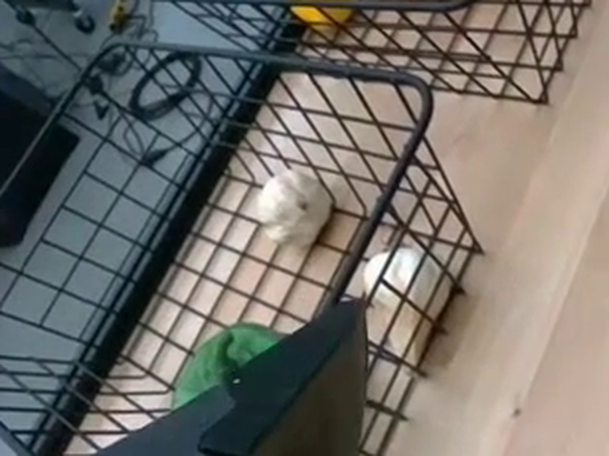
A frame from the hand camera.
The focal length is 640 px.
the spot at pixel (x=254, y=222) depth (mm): 483
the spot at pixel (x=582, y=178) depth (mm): 337
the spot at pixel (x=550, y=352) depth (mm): 307
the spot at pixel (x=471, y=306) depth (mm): 346
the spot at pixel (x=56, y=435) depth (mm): 491
